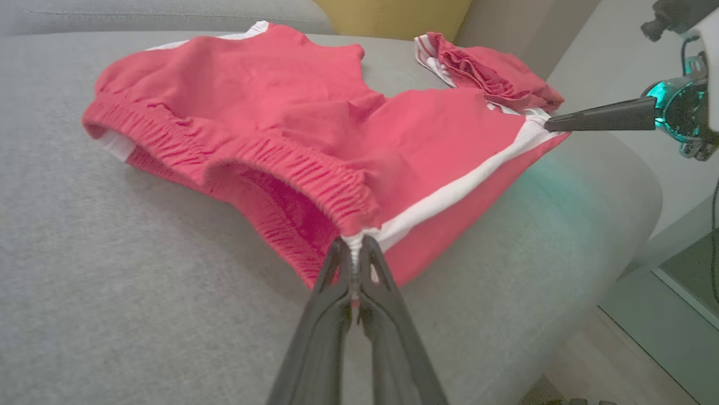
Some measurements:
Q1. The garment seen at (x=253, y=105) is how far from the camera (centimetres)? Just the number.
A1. 23.8

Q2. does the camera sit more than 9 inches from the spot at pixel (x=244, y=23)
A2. yes

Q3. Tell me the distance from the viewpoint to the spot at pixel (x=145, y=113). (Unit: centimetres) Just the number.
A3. 15.6

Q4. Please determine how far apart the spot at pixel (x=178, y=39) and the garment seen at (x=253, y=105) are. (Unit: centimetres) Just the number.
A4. 17.3

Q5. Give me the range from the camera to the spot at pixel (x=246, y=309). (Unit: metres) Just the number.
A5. 0.153

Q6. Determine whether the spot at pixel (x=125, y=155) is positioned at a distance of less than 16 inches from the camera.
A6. yes

